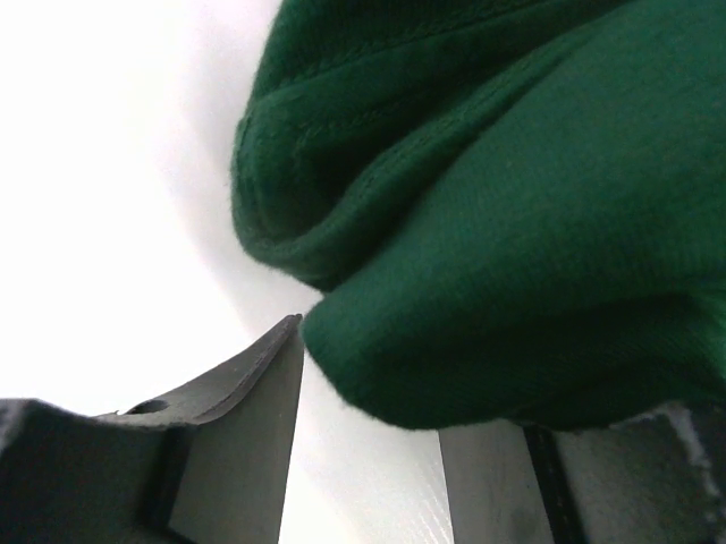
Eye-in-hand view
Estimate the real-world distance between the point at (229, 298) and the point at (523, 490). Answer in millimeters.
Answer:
154 millimeters
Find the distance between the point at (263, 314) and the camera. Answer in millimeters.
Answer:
187 millimeters
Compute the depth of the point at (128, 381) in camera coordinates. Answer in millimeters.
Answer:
230 millimeters
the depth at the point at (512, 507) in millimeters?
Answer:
67 millimeters
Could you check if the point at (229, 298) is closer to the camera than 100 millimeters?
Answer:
no
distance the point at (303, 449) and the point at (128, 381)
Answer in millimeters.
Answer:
101 millimeters
